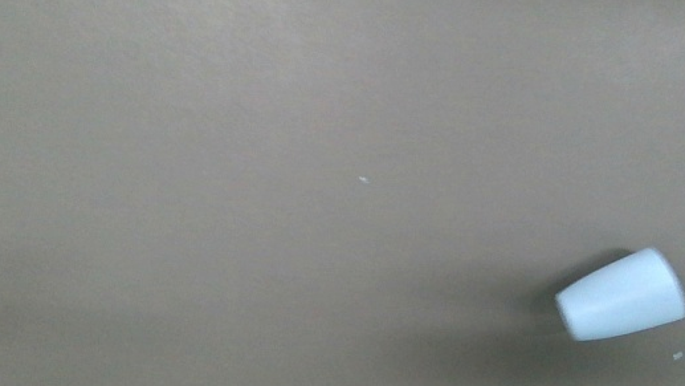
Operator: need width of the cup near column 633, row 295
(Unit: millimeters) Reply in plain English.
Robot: Width-wise, the cup near column 633, row 295 comes in at 69 mm.
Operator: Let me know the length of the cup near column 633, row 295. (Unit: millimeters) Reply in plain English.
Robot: Measured along its longest side, the cup near column 633, row 295 is about 112 mm.
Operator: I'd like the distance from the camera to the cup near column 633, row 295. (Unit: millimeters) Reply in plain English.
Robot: Along the camera's viewing axis, the cup near column 633, row 295 is 496 mm out.
